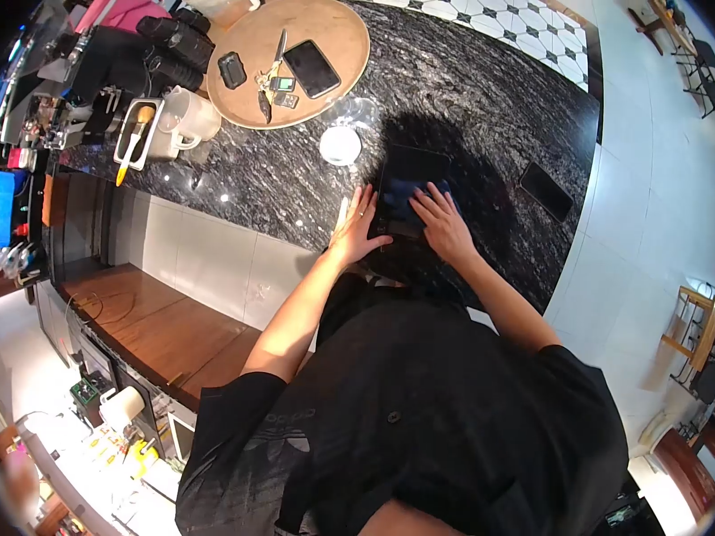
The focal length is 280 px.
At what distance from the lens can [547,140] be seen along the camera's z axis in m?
0.48

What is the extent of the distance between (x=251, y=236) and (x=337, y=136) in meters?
1.20

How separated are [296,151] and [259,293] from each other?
3.990 feet

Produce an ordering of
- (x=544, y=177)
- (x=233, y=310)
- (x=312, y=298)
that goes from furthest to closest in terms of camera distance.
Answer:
(x=233, y=310) → (x=544, y=177) → (x=312, y=298)

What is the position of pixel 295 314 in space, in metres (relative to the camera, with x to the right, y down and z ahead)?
(-0.093, 0.069, 0.398)

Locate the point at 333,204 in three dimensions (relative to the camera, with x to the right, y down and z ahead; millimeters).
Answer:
(-51, -133, 566)

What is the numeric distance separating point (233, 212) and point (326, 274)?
0.31 m

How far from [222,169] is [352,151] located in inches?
12.79

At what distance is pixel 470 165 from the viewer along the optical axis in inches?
20.31

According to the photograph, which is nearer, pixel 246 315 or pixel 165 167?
pixel 165 167

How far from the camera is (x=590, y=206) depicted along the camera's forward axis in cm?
121.6

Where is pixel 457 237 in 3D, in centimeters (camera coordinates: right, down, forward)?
(17.7, -5.5, 46.2)

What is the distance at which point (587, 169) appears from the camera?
474mm

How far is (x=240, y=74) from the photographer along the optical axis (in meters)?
0.47

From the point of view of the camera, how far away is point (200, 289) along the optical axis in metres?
1.65

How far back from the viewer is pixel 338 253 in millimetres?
498

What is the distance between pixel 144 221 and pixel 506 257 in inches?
88.89

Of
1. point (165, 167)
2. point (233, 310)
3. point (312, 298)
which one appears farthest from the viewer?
point (233, 310)

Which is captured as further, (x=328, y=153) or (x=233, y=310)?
(x=233, y=310)

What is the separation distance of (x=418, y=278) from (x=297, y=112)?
45.3 cm

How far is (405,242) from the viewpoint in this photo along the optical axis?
638mm

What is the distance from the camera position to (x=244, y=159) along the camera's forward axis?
0.56m
